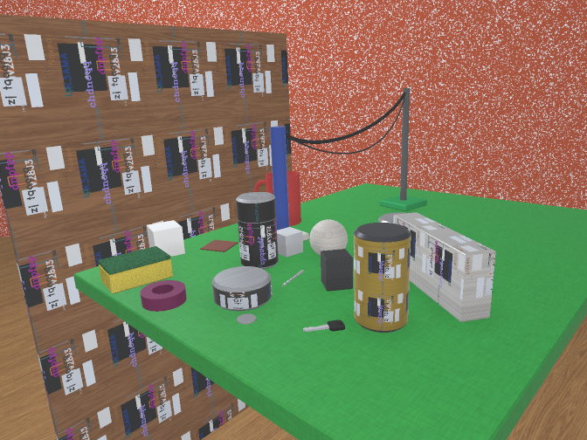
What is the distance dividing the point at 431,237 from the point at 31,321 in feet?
3.06

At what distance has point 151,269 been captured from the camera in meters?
0.70

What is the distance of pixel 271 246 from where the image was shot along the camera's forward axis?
2.427 ft

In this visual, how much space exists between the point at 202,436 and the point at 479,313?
48.57 inches

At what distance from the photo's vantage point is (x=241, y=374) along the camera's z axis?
468 mm

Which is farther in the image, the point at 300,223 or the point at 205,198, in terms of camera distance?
the point at 205,198

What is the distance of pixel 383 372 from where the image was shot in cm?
46.7

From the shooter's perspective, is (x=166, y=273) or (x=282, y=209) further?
(x=282, y=209)

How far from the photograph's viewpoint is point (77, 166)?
1.04 meters

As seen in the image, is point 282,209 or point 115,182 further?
point 115,182

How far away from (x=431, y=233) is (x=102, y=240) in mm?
844

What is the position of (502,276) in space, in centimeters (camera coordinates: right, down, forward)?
(31.5, 8.5, 68.9)

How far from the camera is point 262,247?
0.73 m

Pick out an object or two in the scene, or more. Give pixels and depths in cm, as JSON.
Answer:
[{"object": "tile", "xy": [219, 245], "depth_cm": 86.5}, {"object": "can", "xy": [242, 288], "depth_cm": 59.6}, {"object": "key", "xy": [329, 326], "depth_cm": 55.4}, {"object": "block", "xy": [336, 270], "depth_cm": 64.9}]

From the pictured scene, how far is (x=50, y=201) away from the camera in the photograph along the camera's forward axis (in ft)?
3.29

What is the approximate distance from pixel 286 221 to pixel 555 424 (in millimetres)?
1299

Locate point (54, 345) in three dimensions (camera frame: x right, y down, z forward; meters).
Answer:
(-0.593, 0.312, 1.064)

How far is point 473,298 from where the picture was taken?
555 mm
